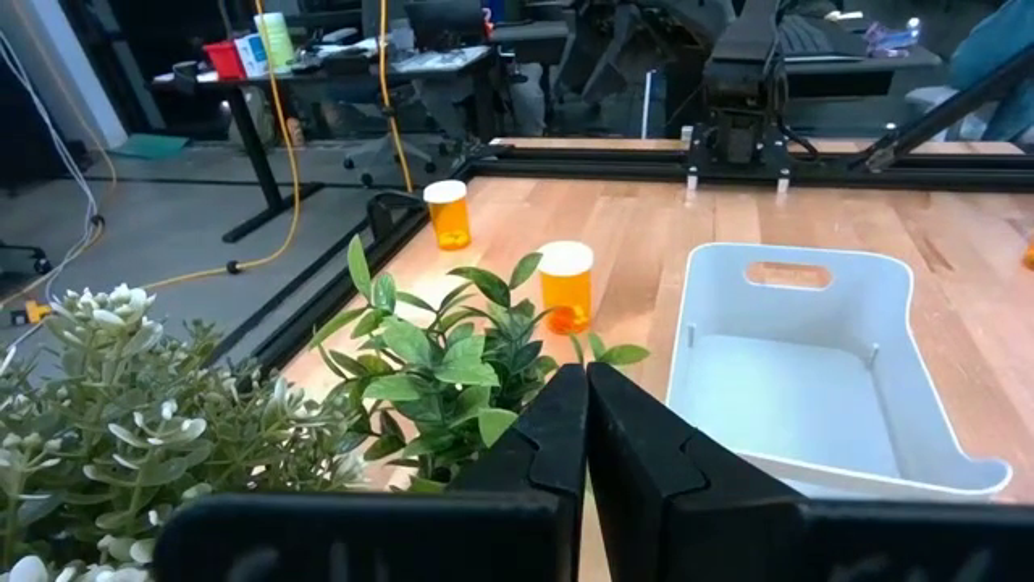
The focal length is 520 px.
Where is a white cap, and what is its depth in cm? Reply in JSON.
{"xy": [446, 191], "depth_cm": 53.2}
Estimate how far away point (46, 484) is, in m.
0.11
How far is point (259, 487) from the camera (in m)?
0.14
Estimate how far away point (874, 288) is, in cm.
33.4
